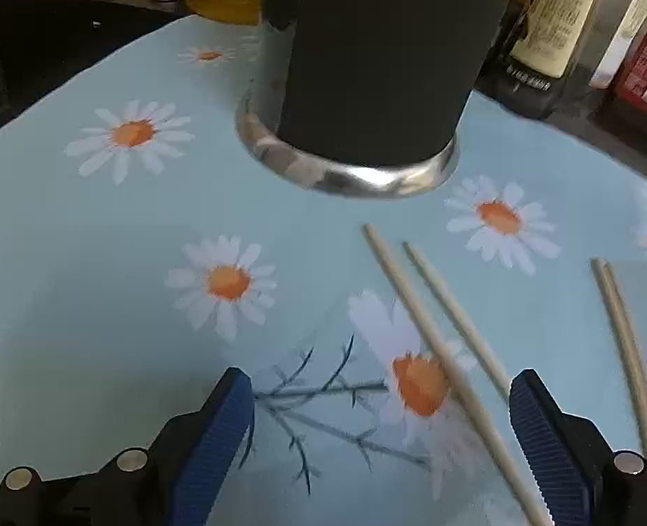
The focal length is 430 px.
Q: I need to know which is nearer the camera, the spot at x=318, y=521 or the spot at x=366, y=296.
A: The spot at x=318, y=521
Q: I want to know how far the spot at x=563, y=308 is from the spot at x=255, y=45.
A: 24.9 cm
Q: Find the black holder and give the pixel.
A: x=394, y=1
